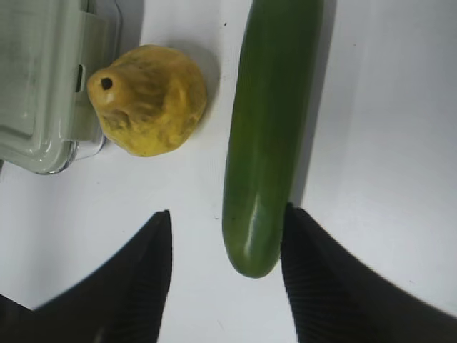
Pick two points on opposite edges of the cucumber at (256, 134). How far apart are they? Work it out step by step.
Real size ≈ 4.0 cm
Edge pixels: (231, 130), (301, 141)
Size in pixels = √((301 − 231)² + (141 − 130)²) = 71 px
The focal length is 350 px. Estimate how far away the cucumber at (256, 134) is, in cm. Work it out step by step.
Distance from the camera = focal length × real size / size in pixels = 350 × 4.0 / 71 = 19.7 cm
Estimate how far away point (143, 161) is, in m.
0.278
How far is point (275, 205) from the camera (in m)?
0.193
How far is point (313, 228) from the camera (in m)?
0.100
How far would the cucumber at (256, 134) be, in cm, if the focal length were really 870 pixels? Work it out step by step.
Distance from the camera = focal length × real size / size in pixels = 870 × 4.0 / 71 = 49.0 cm
